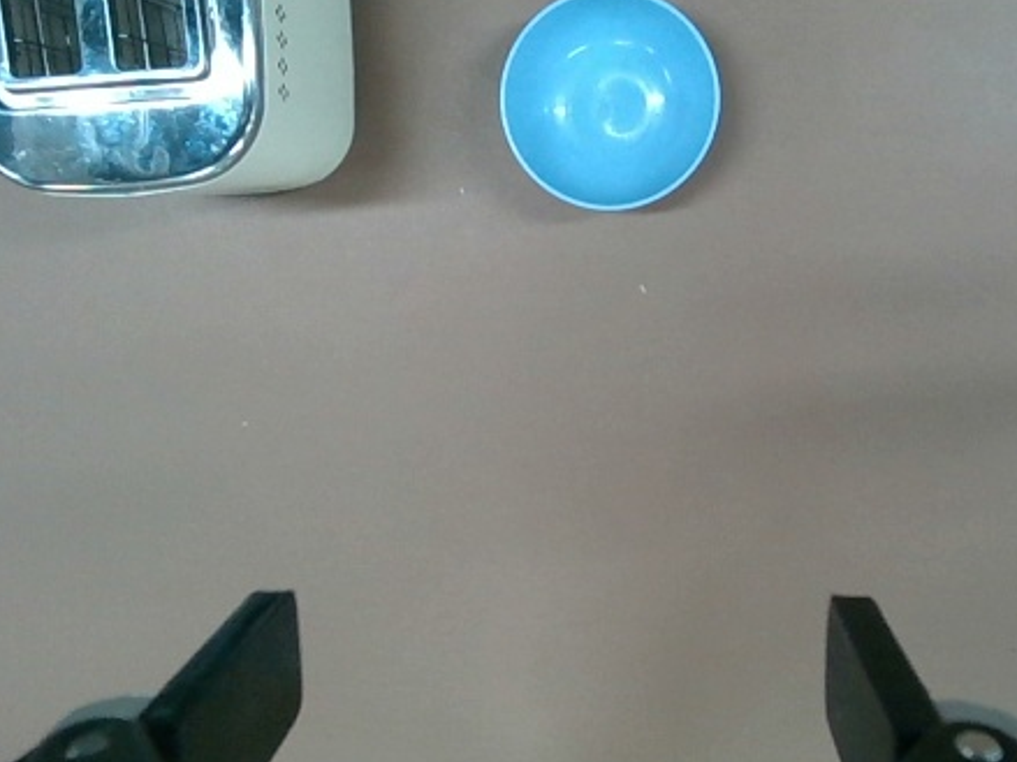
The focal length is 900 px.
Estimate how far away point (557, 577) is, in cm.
64.5
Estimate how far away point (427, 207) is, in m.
0.613
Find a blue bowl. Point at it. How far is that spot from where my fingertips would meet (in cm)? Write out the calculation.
Where the fingertips would meet: pixel (562, 650), depth ≈ 16.4 cm
Blue bowl: pixel (608, 98), depth ≈ 58.4 cm
Forward = object depth − fingertip depth = 58.4 − 16.4 = 42.0 cm
Right of the fingertips ≈ 0.3 cm
Down from the fingertips ≈ -20.0 cm
Straight-line distance = √(forward² + right² + down²) = √(42.0² + 0.3² + (-20.0)²) = 46.5 cm
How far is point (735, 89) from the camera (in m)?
0.602
